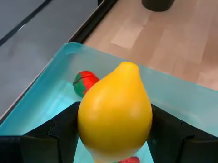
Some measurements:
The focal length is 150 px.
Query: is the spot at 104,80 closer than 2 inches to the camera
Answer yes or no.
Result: no
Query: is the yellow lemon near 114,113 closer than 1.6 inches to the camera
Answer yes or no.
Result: no
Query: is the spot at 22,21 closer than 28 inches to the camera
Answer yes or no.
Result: no
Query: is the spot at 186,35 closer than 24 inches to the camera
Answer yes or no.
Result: yes
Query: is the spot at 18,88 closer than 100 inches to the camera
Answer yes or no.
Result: yes
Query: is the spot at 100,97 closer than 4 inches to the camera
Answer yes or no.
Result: yes
